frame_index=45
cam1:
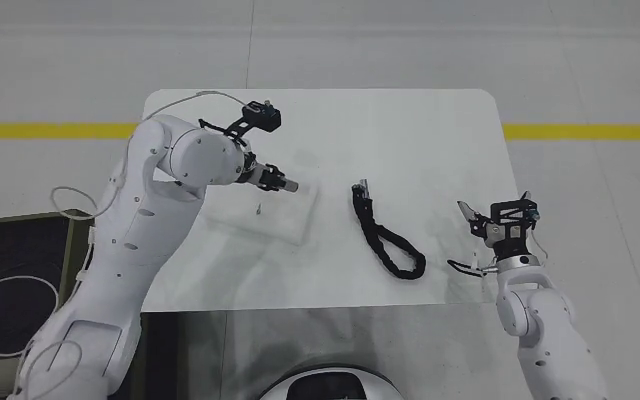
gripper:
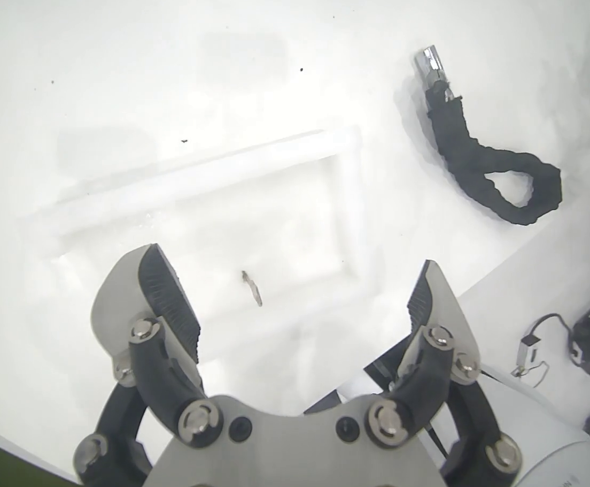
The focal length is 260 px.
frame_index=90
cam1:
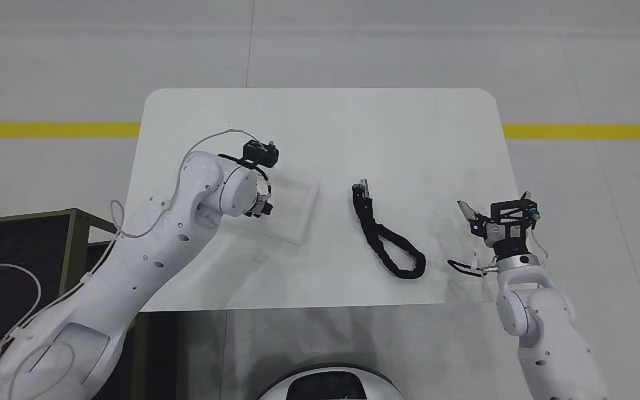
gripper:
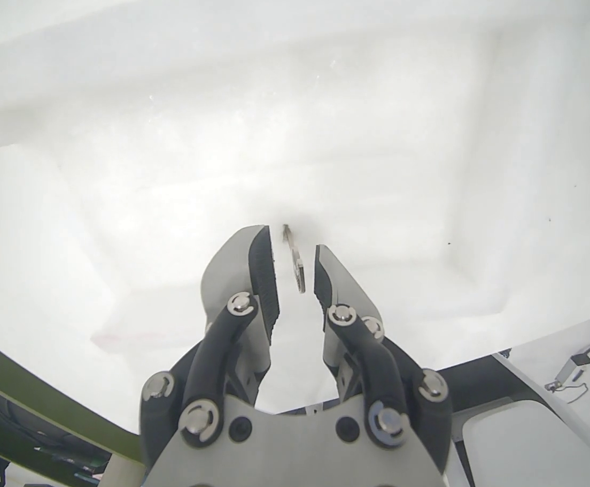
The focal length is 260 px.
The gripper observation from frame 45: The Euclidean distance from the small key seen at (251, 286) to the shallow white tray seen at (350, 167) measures six inches.
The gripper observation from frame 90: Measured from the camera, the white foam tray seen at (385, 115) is five inches away.
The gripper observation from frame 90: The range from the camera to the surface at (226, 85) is four inches.
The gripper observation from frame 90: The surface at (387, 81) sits five inches from the camera.
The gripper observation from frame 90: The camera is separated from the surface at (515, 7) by four inches.
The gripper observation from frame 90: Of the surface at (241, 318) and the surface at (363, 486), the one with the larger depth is the surface at (241, 318).
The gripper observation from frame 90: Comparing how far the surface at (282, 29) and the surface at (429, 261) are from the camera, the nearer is the surface at (282, 29).
